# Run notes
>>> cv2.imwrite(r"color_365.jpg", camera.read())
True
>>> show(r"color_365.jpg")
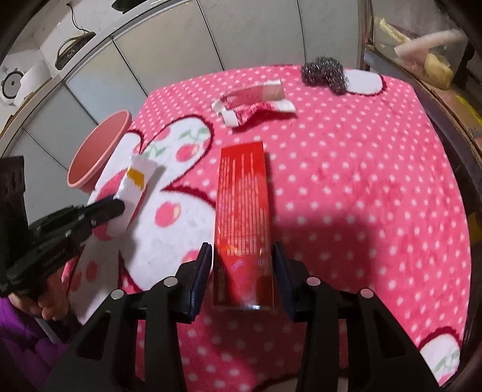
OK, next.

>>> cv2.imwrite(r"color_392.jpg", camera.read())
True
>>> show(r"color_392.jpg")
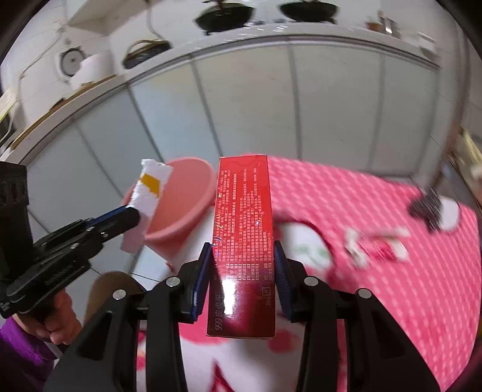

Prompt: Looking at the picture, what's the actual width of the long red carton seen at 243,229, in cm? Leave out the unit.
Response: 4.4

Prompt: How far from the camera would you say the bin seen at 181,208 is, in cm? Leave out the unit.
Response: 49.6

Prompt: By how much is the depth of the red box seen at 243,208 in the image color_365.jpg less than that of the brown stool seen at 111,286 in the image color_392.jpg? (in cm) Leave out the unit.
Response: 14.1

